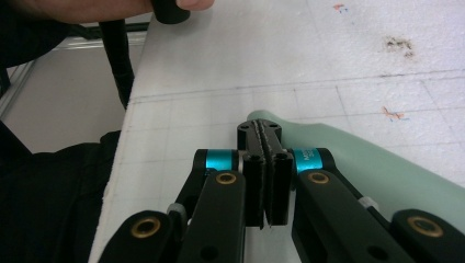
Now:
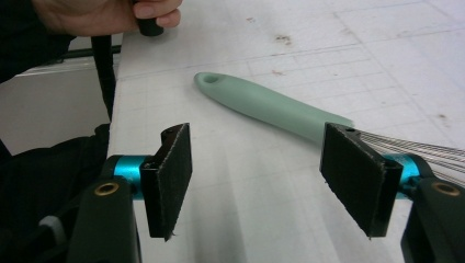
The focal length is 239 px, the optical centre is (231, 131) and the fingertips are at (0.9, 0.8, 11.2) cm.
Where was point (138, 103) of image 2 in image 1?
[154, 150]
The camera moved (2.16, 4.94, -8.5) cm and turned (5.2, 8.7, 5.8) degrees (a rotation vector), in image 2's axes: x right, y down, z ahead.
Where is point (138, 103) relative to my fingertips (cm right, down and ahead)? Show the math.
In image 1: (154, 150)
Lens distortion: small
Corrected for the turn = (154, 150) rotated by (-5.2, -8.7, -5.8) degrees = (114, 184)
Disparity in y = 184 - 103 = 81 px
Pixels from centre = 184 - 131 = 53 px
Depth = (focal length × move down - pixels from centre × move ahead) / disparity = (239 × 4.94 - 53 × (-8.5)) / 81 = (1180.66 - (-450.5)) / 81 = 1631.16 / 81 = 20.1 cm
Right of the camera = (x - centre x) × depth / focal length = (138 - 231) × 20.1 / 239 = -7.8 cm
Down from the camera = (y - centre y) × depth / focal length = (103 - 131) × 20.1 / 239 = -2.4 cm
From the fingertips = (right, down, depth) - fingertips = (-7.8, -2.4, 20.1) - (0.9, 0.8, 11.2) = (-8.7, -3.2, 8.9) cm
Between the fingers? no
